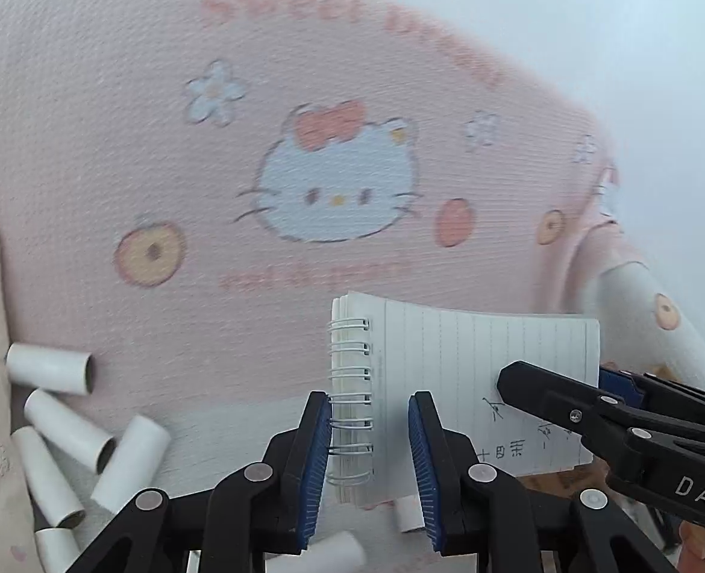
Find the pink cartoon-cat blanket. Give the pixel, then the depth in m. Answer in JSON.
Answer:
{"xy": [143, 149], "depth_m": 0.271}

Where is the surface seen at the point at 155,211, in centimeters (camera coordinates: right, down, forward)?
(-18.2, -7.1, 30.2)

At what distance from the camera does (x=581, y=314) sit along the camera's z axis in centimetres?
52.2

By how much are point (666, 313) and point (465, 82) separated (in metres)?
0.448

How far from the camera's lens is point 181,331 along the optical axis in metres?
0.357

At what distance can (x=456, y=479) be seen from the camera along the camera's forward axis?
0.073 meters

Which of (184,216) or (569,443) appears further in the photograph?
(184,216)

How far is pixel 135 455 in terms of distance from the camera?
12.67 inches

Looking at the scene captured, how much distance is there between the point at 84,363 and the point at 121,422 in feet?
0.268

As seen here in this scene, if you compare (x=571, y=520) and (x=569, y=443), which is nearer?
(x=571, y=520)

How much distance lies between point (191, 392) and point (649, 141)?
837 millimetres

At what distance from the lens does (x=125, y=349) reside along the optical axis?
343 millimetres

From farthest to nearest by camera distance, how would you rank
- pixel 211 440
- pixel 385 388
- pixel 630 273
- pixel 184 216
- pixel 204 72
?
pixel 630 273, pixel 211 440, pixel 184 216, pixel 204 72, pixel 385 388

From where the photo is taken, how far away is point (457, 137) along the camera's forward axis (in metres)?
0.402

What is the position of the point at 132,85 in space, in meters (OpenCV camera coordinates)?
(-0.189, -0.173, 0.239)

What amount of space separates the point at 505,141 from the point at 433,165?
0.123 meters

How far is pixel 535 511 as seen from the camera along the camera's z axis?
0.202 feet

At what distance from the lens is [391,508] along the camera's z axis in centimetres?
36.0
